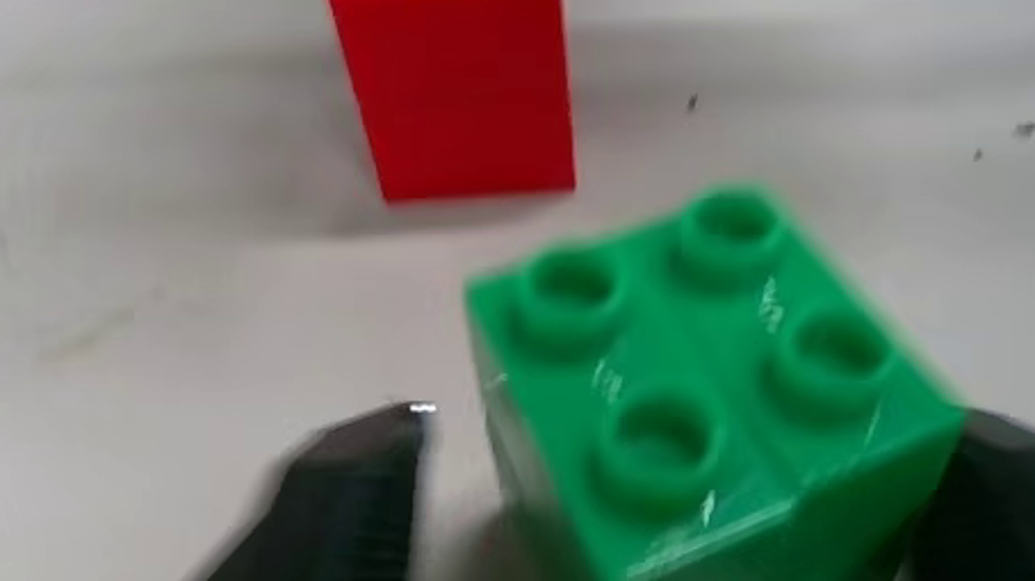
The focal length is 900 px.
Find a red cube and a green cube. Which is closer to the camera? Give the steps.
Red cube: pixel (454, 28), depth ≈ 12.1 cm
Green cube: pixel (723, 440), depth ≈ 7.2 cm
Compare the depths: 7.2 < 12.1
Closer to the camera: green cube
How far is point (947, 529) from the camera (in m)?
0.088
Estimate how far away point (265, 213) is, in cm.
14.5
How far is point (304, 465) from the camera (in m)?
0.085
